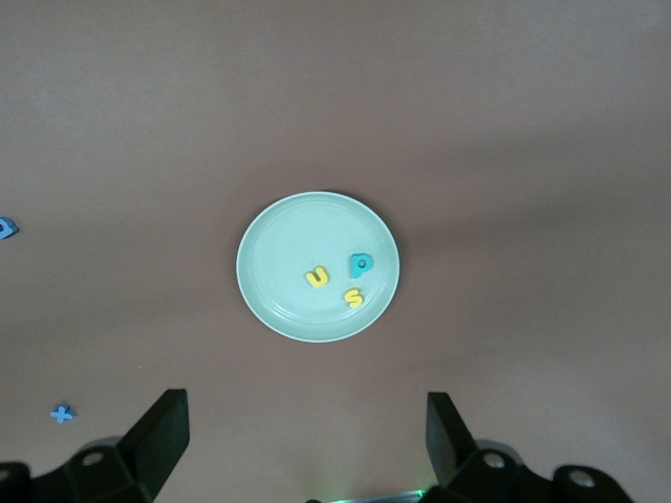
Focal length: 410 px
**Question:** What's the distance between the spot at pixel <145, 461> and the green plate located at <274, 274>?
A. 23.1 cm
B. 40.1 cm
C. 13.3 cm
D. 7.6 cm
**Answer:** B

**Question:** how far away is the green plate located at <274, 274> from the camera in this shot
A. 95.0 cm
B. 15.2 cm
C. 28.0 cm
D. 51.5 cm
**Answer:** D

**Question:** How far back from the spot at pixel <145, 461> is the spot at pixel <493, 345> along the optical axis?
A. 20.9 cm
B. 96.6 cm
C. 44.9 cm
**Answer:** C

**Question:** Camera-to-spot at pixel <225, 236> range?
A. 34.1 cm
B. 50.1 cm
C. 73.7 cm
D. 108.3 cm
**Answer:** B

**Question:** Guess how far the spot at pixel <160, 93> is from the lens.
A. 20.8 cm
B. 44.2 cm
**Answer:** B

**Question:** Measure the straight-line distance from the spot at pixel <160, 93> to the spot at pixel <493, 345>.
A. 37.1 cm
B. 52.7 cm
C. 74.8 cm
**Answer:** B

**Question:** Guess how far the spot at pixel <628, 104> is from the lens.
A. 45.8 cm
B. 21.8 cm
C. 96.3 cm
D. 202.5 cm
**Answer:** A

